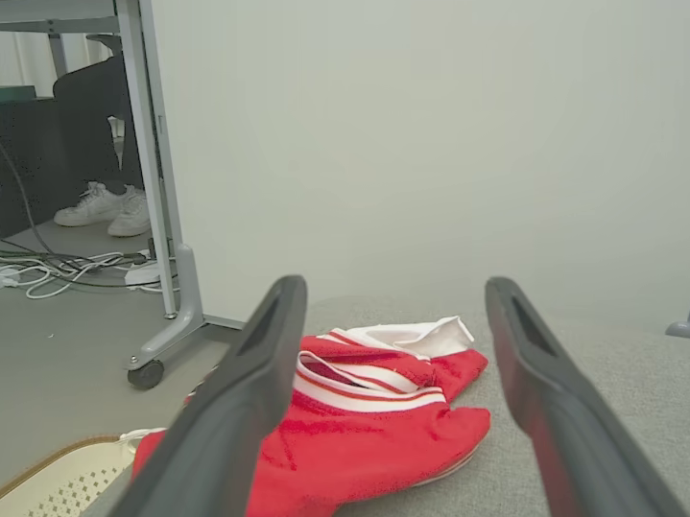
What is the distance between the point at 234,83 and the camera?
865 millimetres

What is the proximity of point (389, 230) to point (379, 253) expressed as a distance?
5.0cm

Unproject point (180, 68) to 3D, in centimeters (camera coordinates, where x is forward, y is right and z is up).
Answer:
(90.2, -29.8, 34.9)

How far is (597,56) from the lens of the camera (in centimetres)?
60.9

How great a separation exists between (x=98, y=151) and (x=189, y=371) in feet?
4.447

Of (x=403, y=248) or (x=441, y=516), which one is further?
(x=403, y=248)

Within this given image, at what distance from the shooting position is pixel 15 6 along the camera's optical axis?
1.138 meters

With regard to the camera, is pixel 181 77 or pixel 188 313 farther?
pixel 188 313

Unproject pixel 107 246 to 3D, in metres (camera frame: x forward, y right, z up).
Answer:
(1.699, -0.798, 0.041)

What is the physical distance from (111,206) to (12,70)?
103.6 centimetres

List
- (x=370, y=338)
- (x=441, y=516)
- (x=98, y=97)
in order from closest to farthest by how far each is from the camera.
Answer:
(x=441, y=516), (x=370, y=338), (x=98, y=97)

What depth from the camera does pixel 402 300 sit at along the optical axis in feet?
1.809

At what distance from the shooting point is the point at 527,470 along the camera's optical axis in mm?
283

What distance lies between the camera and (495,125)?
0.700m

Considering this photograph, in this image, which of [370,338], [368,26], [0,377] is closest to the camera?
[370,338]

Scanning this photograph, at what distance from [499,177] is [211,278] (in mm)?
653

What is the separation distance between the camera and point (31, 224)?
181.5 centimetres

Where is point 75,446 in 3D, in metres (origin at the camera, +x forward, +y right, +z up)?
(0.645, -0.345, -0.244)

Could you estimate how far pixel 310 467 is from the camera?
26.3 centimetres

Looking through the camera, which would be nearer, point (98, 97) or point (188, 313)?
point (188, 313)

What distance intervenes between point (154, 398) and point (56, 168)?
1.311 meters

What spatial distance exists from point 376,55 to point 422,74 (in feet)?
0.266

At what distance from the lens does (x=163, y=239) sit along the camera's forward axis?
1151 millimetres
